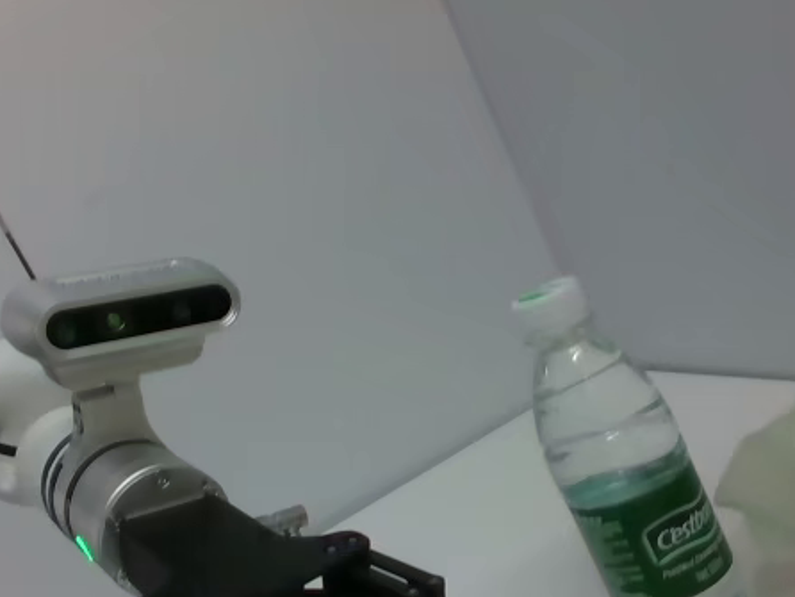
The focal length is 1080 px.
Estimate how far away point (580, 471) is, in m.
0.484
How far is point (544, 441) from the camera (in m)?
0.503
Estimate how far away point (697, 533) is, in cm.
48.0
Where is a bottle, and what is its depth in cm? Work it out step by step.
Position in the image: (615, 457)
Edge pixels: (563, 498), (682, 440)
Span in pixels = sqrt((682 - 563)^2 + (498 - 440)^2) = 132 px
Real span: about 5.8 cm
Depth = focal length * real span / span in pixels = 1080 * 5.8 / 132 = 47.5 cm
